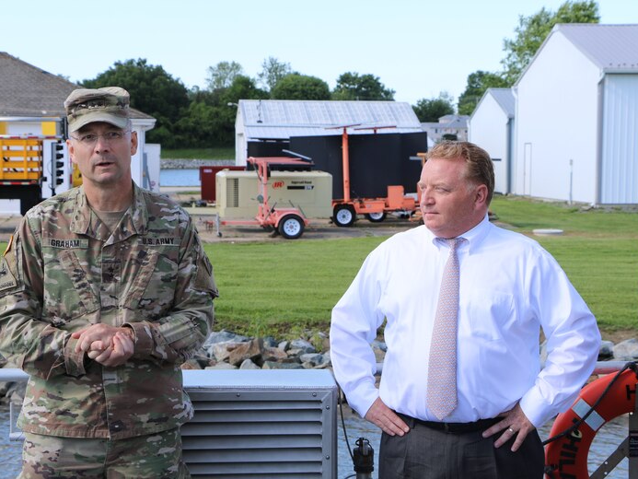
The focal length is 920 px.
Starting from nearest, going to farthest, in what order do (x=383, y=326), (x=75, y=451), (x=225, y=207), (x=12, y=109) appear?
(x=75, y=451), (x=383, y=326), (x=225, y=207), (x=12, y=109)

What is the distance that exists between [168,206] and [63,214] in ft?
1.12

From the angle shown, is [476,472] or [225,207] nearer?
[476,472]

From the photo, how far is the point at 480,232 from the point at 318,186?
19686 mm

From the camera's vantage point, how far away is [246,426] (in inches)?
132

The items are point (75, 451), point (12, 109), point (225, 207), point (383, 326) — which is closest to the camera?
point (75, 451)

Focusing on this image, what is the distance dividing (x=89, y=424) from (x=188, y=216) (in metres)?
0.76

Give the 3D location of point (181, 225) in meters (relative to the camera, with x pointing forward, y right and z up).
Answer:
(3.08, -0.46, 0.05)

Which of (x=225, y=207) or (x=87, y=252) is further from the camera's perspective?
(x=225, y=207)

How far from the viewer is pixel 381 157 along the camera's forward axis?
84.5 ft

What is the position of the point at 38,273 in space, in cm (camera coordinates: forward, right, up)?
(296, -91, -11)

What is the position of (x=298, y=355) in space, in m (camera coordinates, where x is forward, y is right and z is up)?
(9.97, -0.22, -1.26)

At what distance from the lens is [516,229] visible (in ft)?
76.8

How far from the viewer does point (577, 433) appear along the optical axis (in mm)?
3773

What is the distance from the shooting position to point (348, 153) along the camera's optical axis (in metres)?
25.7

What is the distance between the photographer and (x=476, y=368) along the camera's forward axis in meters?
3.00

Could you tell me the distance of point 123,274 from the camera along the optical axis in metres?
2.97

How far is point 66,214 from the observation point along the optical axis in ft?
9.80

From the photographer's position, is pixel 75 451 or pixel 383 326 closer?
pixel 75 451

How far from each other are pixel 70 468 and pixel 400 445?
107 centimetres

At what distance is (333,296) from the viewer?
40.1ft

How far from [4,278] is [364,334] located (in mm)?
1209

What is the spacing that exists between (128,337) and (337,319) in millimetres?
758
